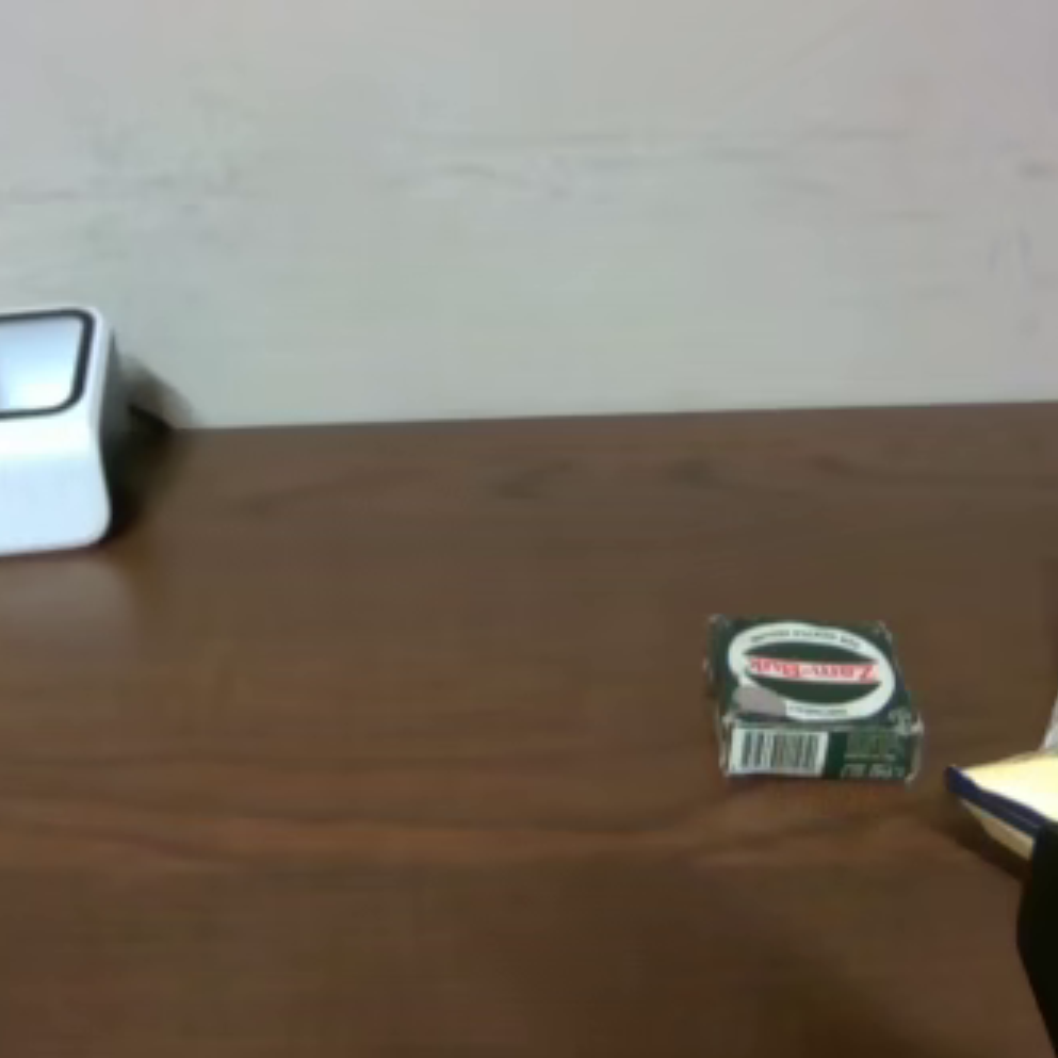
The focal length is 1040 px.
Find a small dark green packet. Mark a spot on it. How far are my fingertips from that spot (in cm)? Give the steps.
Where the fingertips would meet: at (458, 952), depth ≈ 9.5 cm
Small dark green packet: at (813, 714), depth ≈ 33.9 cm
Ahead = object depth - fingertip depth = 33.9 - 9.5 = 24.4 cm
Right of the fingertips ≈ 11.6 cm
Down from the fingertips ≈ 1.2 cm
Straight-line distance = √(ahead² + right² + down²) = √(24.4² + 11.6² + 1.2²) = 27.0 cm
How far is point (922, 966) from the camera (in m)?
0.283
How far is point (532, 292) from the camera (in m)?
0.562
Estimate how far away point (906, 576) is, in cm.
44.9
